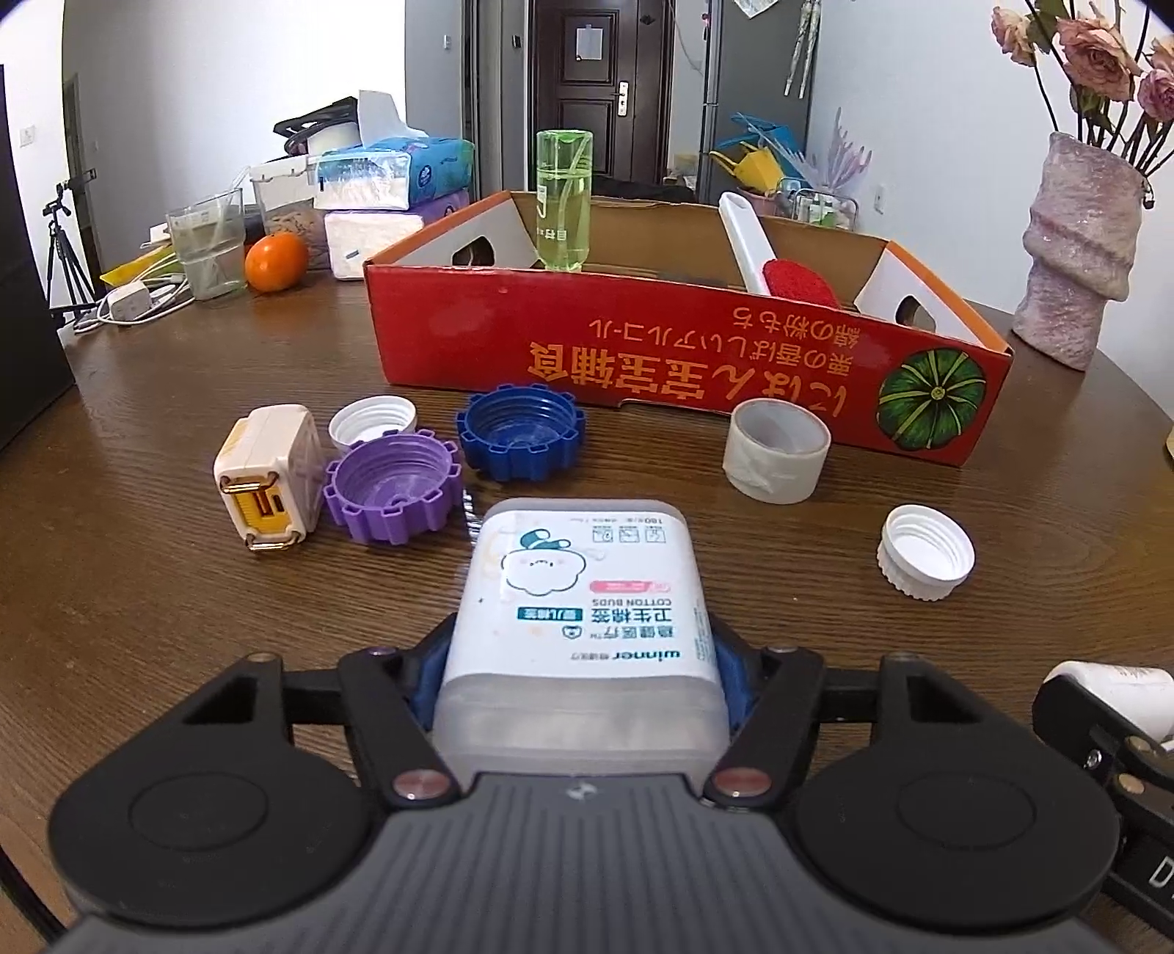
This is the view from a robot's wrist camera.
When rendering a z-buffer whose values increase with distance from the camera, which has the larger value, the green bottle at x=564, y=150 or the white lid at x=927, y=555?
the green bottle
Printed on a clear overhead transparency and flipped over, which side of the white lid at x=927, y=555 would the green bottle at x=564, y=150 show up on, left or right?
right
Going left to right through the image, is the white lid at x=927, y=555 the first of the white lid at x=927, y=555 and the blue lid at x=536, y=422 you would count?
no
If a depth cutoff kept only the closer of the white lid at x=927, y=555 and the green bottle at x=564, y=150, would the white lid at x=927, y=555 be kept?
yes
